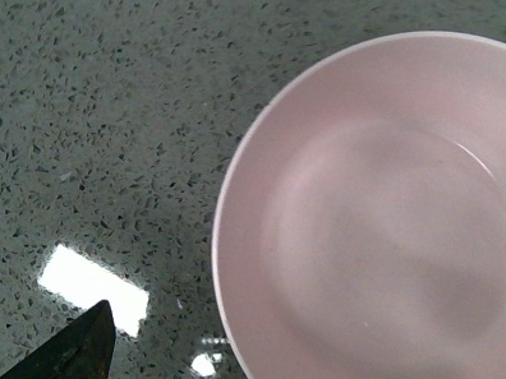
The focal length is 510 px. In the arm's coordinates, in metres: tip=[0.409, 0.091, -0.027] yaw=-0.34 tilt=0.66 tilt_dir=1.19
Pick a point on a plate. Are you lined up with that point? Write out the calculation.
Plate: at (432, 186)
Going straight down, the gripper lands at: (289, 297)
Error right in the image ≈ 0.047 m
Error up in the image ≈ 0.037 m
Image right, in the arm's axes = (cos(yaw), sin(yaw)) = (cos(-0.34), sin(-0.34)) = (0.943, -0.333)
Image up, in the arm's axes = (-sin(yaw), cos(yaw)) = (0.333, 0.943)
Move = error right × image right + error up × image up = 0.047 × (0.943, -0.333) + 0.037 × (0.333, 0.943) = (0.057, 0.019) m
New position = tip + move = (0.409, 0.091) + (0.057, 0.019) = (0.466, 0.110) m
Length of the move = √(0.057² + 0.019²) = 0.060 m
Lined up (within 0.02 m)? 0.060 ≥ 0.02, so no
